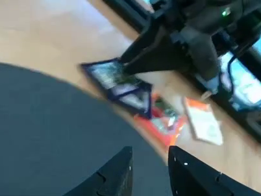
The packets at column 136, row 97 is located 0.178 metres from the end effector's fingertips.
